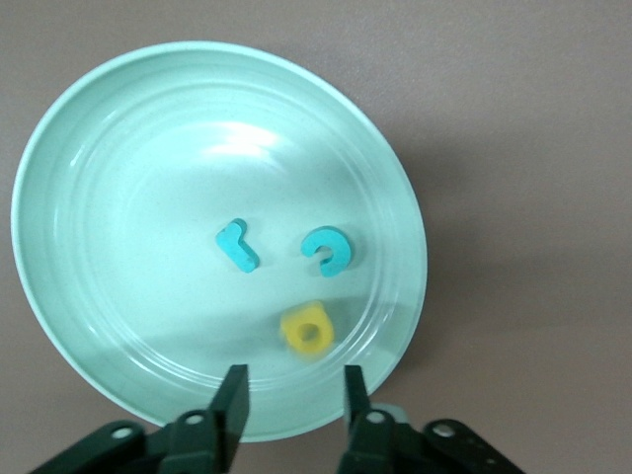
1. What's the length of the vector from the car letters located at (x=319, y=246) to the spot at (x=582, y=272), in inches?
~5.2 in
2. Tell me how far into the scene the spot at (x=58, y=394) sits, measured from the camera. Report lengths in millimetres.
Its depth is about 238 mm.
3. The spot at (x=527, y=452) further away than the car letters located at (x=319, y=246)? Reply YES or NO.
YES
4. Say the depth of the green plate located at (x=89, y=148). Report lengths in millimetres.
Estimated at 177 mm.
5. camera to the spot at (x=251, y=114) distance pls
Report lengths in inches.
It's about 6.7 in away.
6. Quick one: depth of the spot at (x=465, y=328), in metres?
Roughly 0.205 m.
